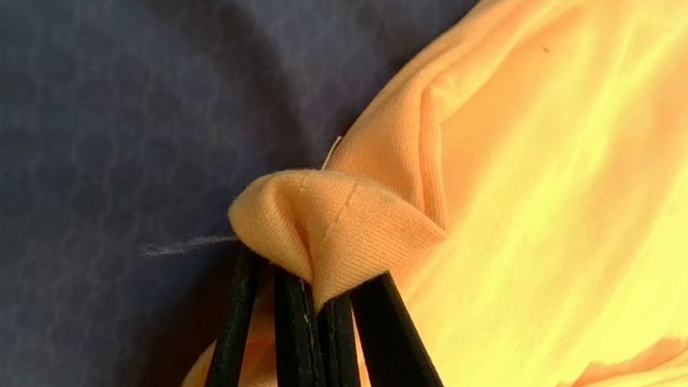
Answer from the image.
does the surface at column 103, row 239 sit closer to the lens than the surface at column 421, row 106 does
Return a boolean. True
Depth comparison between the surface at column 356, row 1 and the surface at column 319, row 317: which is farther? The surface at column 356, row 1
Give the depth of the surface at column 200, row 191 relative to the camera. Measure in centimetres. 11.5 centimeters
